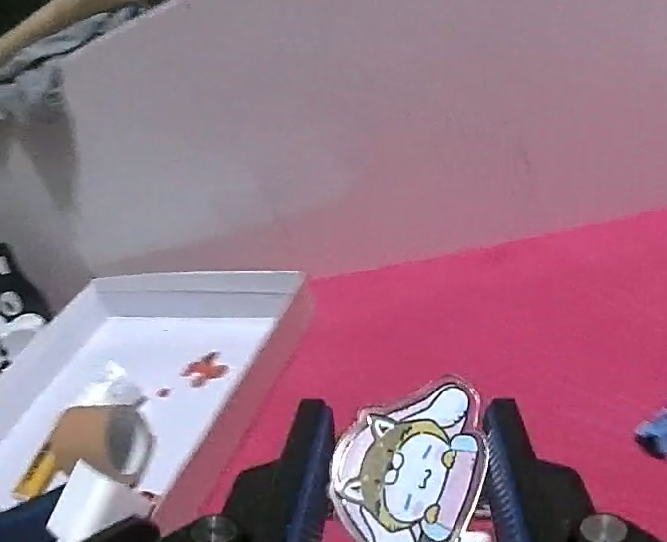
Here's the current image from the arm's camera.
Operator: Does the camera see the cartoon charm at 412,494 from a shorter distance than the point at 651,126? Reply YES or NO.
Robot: YES.
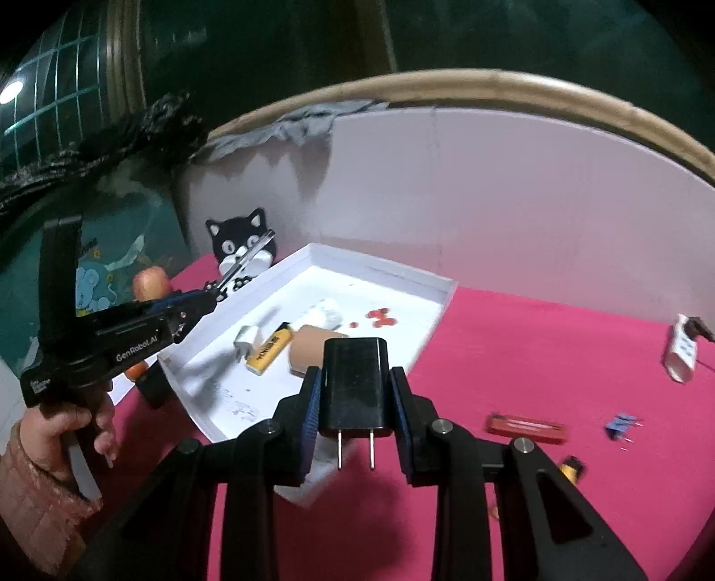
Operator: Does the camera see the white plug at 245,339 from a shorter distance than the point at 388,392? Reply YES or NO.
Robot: NO.
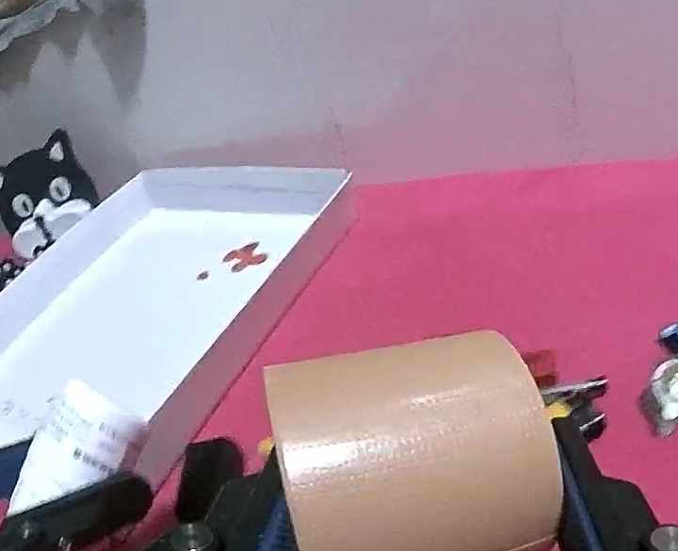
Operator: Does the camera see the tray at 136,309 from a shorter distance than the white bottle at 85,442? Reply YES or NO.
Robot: NO.
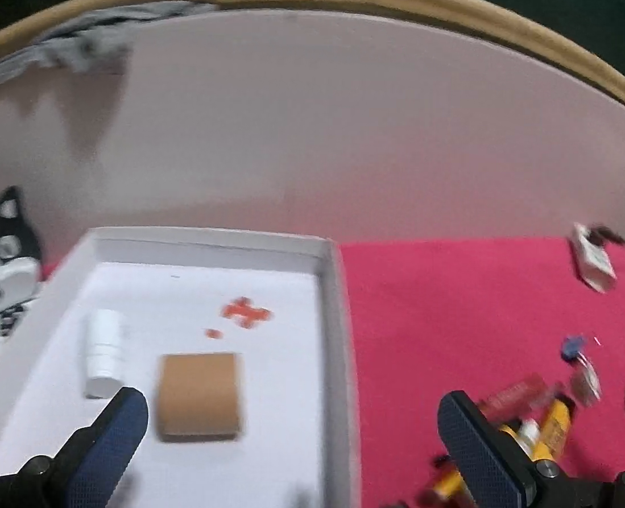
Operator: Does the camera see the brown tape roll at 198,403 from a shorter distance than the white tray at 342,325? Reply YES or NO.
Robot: YES.
